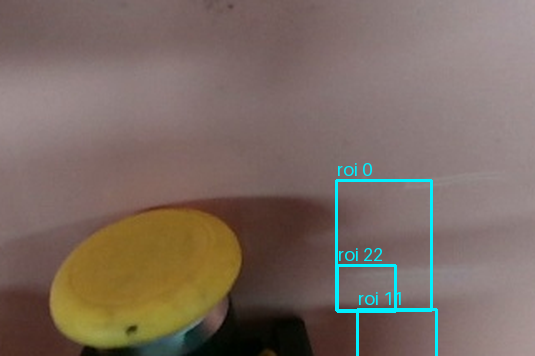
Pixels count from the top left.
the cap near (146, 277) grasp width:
0.039 m.
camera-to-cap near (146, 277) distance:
0.128 m.
